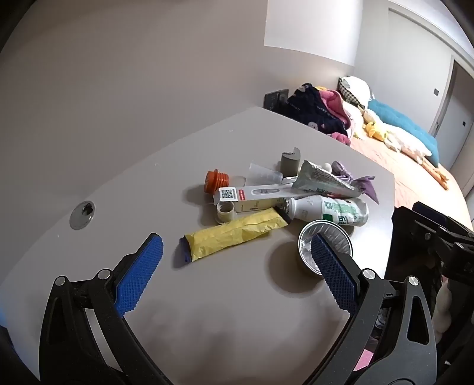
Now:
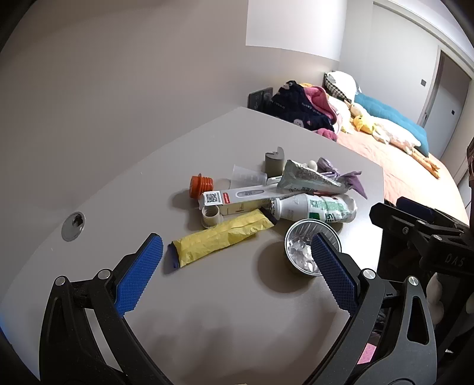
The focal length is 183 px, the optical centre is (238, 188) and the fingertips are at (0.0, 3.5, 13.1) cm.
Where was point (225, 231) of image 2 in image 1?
[239, 227]
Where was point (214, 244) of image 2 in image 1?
[228, 239]
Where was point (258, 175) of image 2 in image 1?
[273, 174]
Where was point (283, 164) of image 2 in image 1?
[299, 164]
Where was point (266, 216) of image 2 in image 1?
[280, 215]
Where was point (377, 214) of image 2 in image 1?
[399, 218]
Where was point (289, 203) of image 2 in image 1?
[303, 203]
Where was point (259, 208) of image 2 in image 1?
[274, 207]
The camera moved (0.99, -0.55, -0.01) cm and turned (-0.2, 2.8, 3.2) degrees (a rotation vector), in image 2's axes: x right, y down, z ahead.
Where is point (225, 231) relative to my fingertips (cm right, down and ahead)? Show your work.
Match in image 1: (239, 227)
Lens distortion: small
With the camera's turn undone = (239, 227) rotated by (0.2, -2.8, -3.2) degrees = (232, 226)
Parallax in x = 232 − 225 = 7 px, too small to triangulate
Depth by eye ≈ 23.0 cm
Right of the camera = (x − centre x) × depth ÷ focal length = (225 − 238) × 23.0 ÷ 183 = -1.6 cm
Down from the camera = (y − centre y) × depth ÷ focal length = (231 − 188) × 23.0 ÷ 183 = 5.4 cm
From the fingertips = (right, down, depth) − fingertips = (-1.6, 5.4, 23.0) − (0.0, 3.5, 13.1) = (-1.6, 1.9, 9.9) cm
If I closed now, would that point be between the fingertips? no
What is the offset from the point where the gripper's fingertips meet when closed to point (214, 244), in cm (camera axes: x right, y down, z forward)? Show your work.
Match in image 1: (228, 239)
Lens distortion: small
With the camera's turn undone = (228, 239) rotated by (0.2, -2.8, -3.2) degrees = (222, 239)
Parallax in x = 222 − 214 = 8 px, too small to triangulate
Depth by eye ≈ 22.4 cm
Right of the camera ≈ -3.0 cm
Down from the camera ≈ 7.1 cm
From the fingertips = (right, down, depth) − fingertips = (-3.0, 7.1, 22.4) − (0.0, 3.5, 13.1) = (-3.0, 3.6, 9.3) cm
If I closed now, would that point be between the fingertips? no
